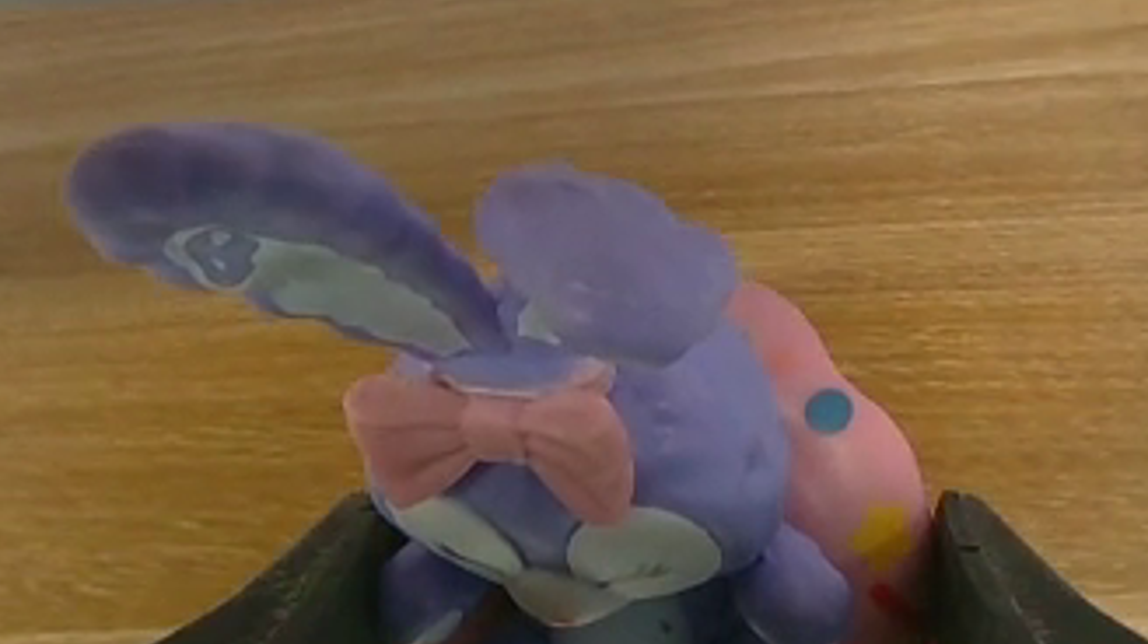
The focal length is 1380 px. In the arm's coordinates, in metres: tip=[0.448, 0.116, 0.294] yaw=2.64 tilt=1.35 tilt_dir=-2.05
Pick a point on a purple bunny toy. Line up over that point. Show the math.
Purple bunny toy: pixel (617, 453)
Where the gripper would land: (674, 535)
Offset right in the picture ≈ 0.001 m
Offset up in the picture ≈ -0.008 m (measured in the arm's xy plane; from this camera angle, the point appears above the landing spot)
Picture right, in the arm's axes = (cos(yaw), sin(yaw)) = (cos(2.64), sin(2.64)) = (-0.877, 0.481)
Picture up, in the arm's axes = (-sin(yaw), cos(yaw)) = (-0.481, -0.877)
Move = offset right × picture right + offset up × picture up = 0.001 × (-0.877, 0.481) + (-0.008) × (-0.481, -0.877) = (0.003, 0.007) m
New position = tip + move = (0.448, 0.116) + (0.003, 0.007) = (0.451, 0.123) m
Length of the move = √(0.003² + 0.007²) = 0.008 m
Already lined up (within 0.02 m)? 0.008 < 0.02, so yes
